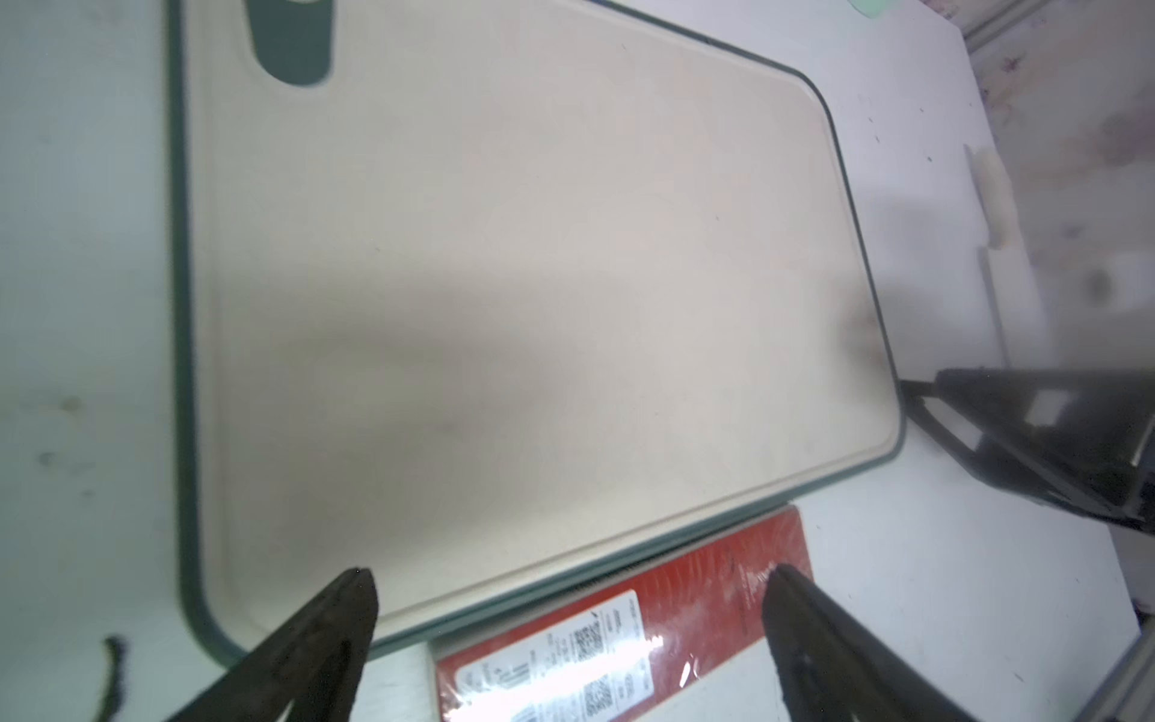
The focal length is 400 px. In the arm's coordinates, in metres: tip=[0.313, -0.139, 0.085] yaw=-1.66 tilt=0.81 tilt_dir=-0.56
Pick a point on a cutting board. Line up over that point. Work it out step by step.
Cutting board: at (535, 339)
Going straight down, the gripper lands at: (494, 534)
Error right in the image ≈ 0.014 m
Error up in the image ≈ 0.076 m
Image right, in the arm's axes = (cos(yaw), sin(yaw)) = (cos(-1.66), sin(-1.66)) = (-0.089, -0.996)
Image up, in the arm's axes = (-sin(yaw), cos(yaw)) = (0.996, -0.089)
Move = error right * image right + error up * image up = 0.014 * (-0.089, -0.996) + 0.076 * (0.996, -0.089) = (0.074, -0.021) m
Goal = tip + move = (0.313, -0.139) + (0.074, -0.021) = (0.387, -0.160) m
Distance to move = sqrt(0.074^2 + (-0.021)^2) = 0.077 m
Lined up already (within 0.02 m)? 0.077 >= 0.02, so no
